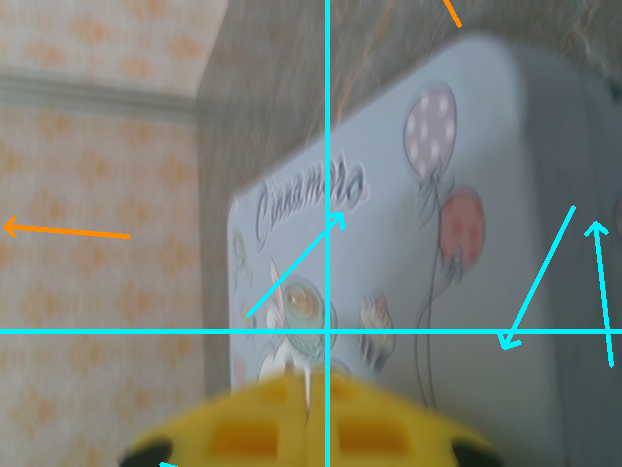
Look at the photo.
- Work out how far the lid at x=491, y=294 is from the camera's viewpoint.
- 7.3 cm
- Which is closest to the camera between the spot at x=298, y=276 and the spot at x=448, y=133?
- the spot at x=448, y=133
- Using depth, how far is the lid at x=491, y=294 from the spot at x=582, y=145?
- 2.7 cm
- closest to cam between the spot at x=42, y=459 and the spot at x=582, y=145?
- the spot at x=582, y=145
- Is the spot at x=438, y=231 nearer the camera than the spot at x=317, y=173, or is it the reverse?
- the spot at x=438, y=231
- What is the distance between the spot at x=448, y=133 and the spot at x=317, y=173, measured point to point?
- 5.1 cm
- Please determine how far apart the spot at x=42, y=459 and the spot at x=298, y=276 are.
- 64.8 cm
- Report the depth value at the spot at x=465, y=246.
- 7.8 cm
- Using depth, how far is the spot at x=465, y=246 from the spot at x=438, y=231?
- 0.7 cm
